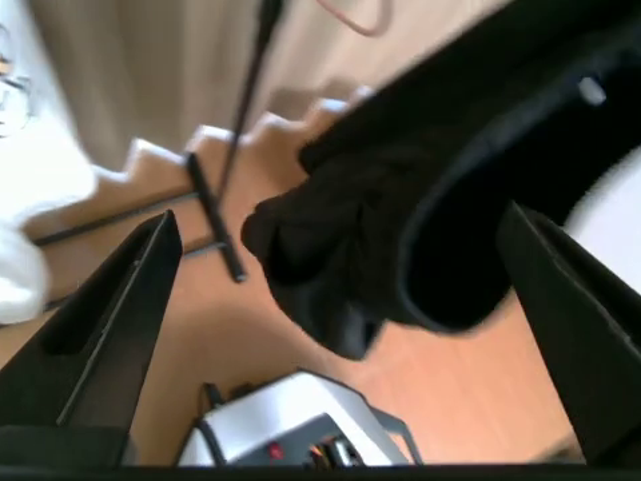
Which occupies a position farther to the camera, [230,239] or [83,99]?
[230,239]

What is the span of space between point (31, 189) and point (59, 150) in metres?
0.087

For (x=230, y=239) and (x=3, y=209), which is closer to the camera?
(x=3, y=209)

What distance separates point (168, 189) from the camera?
1279 mm

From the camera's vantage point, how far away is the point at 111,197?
1.218 meters

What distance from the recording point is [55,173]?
2.317ft

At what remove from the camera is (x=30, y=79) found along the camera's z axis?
1.785 feet

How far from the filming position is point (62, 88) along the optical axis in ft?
2.535

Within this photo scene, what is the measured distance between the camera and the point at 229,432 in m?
0.863

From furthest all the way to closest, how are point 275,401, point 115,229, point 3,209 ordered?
1. point 115,229
2. point 275,401
3. point 3,209

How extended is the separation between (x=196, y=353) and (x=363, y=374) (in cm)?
48.7

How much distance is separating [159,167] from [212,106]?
25.3cm

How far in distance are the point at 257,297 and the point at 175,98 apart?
0.572 metres

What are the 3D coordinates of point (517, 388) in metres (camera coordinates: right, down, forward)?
(0.657, 0.493, 1.456)

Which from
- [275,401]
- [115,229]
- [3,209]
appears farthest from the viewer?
[115,229]

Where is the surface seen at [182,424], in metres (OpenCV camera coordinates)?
(-0.347, 0.464, 1.085)

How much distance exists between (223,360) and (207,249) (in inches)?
12.36

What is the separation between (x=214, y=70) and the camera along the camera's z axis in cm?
104.0

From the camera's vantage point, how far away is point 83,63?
0.739m

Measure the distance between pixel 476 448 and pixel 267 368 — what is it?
0.700m

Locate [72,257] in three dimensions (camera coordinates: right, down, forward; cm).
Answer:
(-65.8, 4.5, 114.0)

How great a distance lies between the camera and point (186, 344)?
114.7 centimetres

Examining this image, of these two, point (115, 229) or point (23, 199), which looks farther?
point (115, 229)
